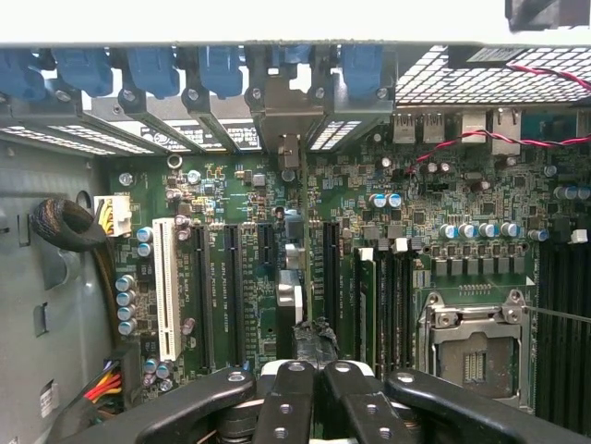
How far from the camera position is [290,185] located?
0.228 m

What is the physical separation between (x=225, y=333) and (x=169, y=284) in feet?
0.158

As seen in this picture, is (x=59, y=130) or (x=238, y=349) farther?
(x=238, y=349)

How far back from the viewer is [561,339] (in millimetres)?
242

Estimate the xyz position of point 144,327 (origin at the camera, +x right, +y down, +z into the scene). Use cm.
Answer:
(-9.5, 6.4, 22.8)

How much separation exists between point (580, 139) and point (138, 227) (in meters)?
0.265

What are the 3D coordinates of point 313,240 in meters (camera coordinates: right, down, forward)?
(0.012, 0.009, 0.230)

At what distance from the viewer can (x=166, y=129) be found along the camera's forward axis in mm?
145

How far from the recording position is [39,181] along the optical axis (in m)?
0.169

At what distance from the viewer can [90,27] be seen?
0.248 ft

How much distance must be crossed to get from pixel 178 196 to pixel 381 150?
129 millimetres

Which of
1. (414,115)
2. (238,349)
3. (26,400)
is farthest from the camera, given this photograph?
(238,349)

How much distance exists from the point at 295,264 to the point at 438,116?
12.4 centimetres

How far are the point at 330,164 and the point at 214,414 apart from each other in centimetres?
16.9

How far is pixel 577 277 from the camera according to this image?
0.239m

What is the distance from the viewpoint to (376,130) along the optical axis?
0.720 ft

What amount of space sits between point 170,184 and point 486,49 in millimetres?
185

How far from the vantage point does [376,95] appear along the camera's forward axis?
4.67 inches

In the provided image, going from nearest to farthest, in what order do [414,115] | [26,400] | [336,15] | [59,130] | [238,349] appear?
[336,15] < [59,130] < [26,400] < [414,115] < [238,349]

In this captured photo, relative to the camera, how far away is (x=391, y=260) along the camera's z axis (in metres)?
0.229

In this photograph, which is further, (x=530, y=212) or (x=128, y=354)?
(x=530, y=212)

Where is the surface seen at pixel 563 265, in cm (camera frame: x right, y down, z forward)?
(17.8, 2.6, 23.8)

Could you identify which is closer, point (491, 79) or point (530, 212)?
point (491, 79)
